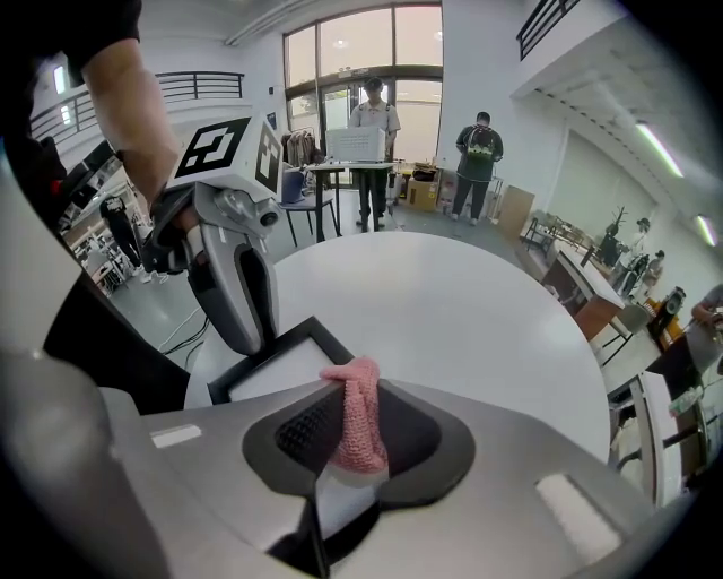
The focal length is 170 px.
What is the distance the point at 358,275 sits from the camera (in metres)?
0.228

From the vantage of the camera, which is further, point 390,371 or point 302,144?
point 302,144

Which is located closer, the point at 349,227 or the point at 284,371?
the point at 284,371

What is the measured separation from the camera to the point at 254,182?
10.4cm

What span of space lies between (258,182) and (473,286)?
27.0cm

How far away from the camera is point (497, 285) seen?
213 millimetres

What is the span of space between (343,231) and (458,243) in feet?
6.389

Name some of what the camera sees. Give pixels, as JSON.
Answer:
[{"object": "pink cloth", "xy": [353, 413]}]

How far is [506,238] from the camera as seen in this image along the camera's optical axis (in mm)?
2191

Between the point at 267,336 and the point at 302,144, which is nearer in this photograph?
the point at 267,336

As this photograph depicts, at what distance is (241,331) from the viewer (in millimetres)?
110

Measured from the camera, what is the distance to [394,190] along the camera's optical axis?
2793 mm

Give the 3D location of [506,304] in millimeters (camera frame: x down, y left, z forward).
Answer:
(14, -194, 185)

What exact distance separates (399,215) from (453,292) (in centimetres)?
264.6

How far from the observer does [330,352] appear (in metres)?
0.133

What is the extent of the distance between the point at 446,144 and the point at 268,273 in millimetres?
4002

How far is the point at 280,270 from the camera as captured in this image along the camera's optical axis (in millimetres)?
241

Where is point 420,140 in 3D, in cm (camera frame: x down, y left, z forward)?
(-303.6, -119.3, 259.1)
